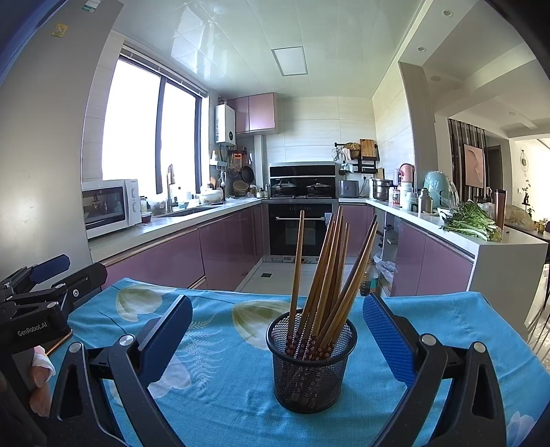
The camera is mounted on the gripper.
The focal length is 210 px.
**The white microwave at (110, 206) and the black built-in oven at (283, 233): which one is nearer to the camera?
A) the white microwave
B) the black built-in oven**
A

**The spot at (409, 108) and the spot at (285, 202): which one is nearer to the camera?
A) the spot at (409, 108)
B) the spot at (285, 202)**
A

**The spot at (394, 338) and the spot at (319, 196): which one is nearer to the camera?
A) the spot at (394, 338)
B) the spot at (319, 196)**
A

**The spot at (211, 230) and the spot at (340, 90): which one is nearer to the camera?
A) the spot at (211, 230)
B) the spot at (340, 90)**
A

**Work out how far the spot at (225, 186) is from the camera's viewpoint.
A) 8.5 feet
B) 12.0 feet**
A

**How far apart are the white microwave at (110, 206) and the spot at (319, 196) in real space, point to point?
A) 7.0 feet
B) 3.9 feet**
A

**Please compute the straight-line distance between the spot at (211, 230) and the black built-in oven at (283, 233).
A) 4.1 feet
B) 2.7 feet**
A

